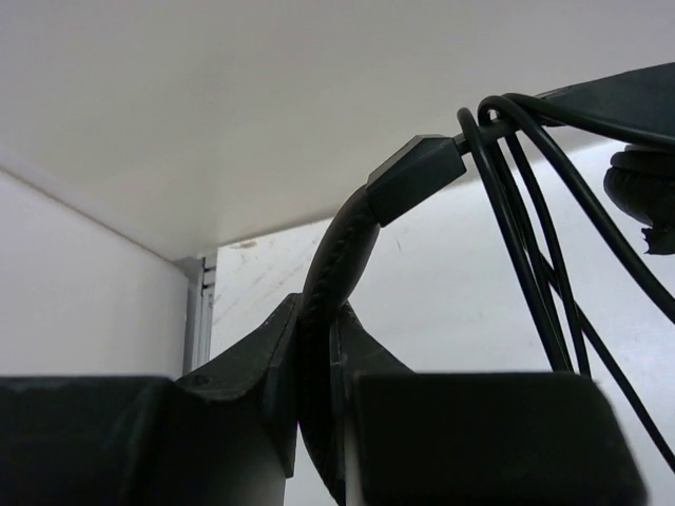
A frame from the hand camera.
Input: Which one is less deep in the scene, the spot at pixel (402, 60) or the spot at pixel (127, 144)?
Output: the spot at pixel (402, 60)
Input: Which one is less deep in the scene, the spot at pixel (550, 477) or the spot at pixel (317, 276)?
Output: the spot at pixel (550, 477)
Input: Which one is less deep in the scene, the spot at pixel (324, 178) or the spot at pixel (640, 325)?
Output: the spot at pixel (640, 325)
Input: how about the spot at pixel (169, 95), is it farther than 0.2 m from the camera
Output: yes
